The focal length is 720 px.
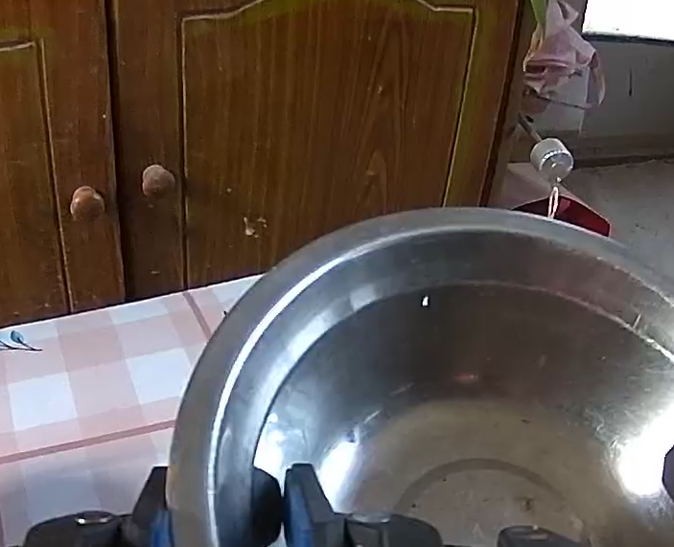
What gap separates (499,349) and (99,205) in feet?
1.346

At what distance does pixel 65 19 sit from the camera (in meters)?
0.460

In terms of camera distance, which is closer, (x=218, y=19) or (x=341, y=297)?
(x=341, y=297)

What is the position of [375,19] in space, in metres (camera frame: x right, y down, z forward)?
(0.036, -0.210, 0.568)

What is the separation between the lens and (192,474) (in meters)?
0.127

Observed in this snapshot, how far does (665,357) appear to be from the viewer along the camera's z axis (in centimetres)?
18.5

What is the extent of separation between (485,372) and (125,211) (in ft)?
1.435

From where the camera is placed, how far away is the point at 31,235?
21.25 inches

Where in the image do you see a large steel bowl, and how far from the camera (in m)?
(509,434), 0.192 m

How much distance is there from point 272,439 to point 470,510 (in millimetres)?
60

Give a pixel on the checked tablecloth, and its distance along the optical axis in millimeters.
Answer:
(68,376), 364 millimeters

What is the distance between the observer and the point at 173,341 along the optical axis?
1.299ft

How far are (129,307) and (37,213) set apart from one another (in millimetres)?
176

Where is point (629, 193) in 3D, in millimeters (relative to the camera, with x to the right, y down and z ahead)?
(705, -196, 1609)

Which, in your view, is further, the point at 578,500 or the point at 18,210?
the point at 18,210

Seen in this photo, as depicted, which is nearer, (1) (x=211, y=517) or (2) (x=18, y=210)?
(1) (x=211, y=517)

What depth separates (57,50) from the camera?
46.9 centimetres

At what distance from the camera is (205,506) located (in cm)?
12.3

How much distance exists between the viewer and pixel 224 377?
0.471ft
